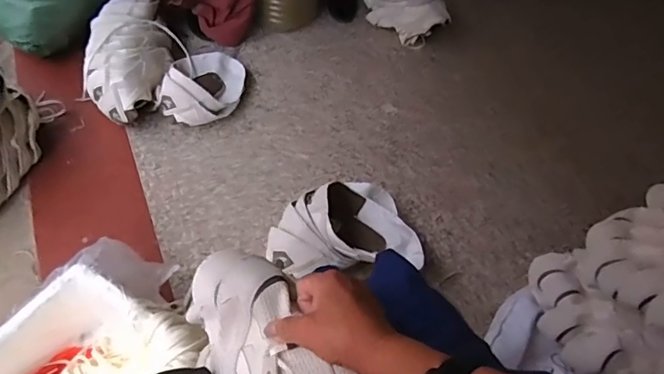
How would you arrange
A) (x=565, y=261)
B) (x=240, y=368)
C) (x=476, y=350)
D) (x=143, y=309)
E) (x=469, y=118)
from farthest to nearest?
(x=469, y=118) > (x=565, y=261) > (x=143, y=309) > (x=476, y=350) > (x=240, y=368)

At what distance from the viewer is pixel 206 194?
105.6cm

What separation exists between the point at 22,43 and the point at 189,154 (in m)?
0.498

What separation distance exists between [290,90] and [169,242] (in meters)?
0.513

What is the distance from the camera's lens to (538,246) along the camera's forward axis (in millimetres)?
1054

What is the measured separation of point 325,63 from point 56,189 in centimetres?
72.9

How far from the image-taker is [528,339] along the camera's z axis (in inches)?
34.58

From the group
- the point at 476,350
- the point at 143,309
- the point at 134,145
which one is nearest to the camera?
the point at 476,350

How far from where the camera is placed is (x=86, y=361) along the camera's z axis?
774mm

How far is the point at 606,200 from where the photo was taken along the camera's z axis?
3.759 feet

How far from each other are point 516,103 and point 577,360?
72.0 centimetres

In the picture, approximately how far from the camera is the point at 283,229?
35.80 inches

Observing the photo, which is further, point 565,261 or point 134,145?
point 134,145

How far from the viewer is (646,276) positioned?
0.707 metres

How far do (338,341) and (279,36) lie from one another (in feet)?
3.750

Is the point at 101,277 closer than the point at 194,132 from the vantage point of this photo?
Yes

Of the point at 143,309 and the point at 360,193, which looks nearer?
the point at 143,309

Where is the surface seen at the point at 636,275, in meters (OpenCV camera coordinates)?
(0.435, 0.126, 0.721)

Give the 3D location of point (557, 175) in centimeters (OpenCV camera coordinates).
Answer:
(52.3, -2.8, 115.5)

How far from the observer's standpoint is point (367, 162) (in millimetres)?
1157

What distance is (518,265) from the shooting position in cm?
100.8

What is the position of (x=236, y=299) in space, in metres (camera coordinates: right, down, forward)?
(-0.088, 0.101, 0.454)

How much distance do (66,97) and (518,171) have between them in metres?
1.092
